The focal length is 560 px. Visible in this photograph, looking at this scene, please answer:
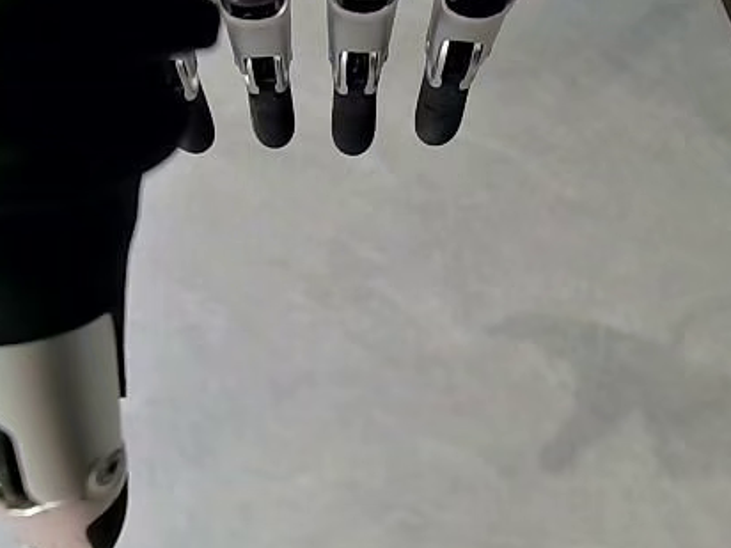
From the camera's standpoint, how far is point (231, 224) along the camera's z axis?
1.359 feet

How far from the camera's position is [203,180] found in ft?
1.376

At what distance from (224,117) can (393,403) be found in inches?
9.98

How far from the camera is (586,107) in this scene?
58.0cm

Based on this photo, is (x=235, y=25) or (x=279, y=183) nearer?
(x=235, y=25)

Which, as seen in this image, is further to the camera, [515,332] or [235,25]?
[515,332]

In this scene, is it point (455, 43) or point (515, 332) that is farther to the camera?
point (515, 332)

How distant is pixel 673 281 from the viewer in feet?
1.775

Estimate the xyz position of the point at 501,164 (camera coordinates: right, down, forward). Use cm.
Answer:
(11.7, -9.4, 52.0)

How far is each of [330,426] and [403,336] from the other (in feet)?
0.301

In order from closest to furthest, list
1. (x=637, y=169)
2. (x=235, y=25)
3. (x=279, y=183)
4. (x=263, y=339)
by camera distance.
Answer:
(x=235, y=25) → (x=263, y=339) → (x=279, y=183) → (x=637, y=169)

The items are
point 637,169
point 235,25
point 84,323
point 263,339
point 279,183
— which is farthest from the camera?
point 637,169

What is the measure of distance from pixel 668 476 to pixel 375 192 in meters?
0.333

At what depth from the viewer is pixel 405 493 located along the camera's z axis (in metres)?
0.385

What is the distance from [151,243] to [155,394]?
0.108m

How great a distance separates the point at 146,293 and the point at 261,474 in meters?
0.147

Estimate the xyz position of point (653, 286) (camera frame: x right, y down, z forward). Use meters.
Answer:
(0.257, 0.014, 0.531)

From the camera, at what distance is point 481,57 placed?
151 mm

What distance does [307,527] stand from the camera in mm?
353

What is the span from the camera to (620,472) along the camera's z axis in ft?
1.477

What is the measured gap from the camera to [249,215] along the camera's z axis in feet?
1.382

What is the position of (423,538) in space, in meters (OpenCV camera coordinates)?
(0.041, 0.185, 0.377)

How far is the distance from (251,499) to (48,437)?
0.306 metres
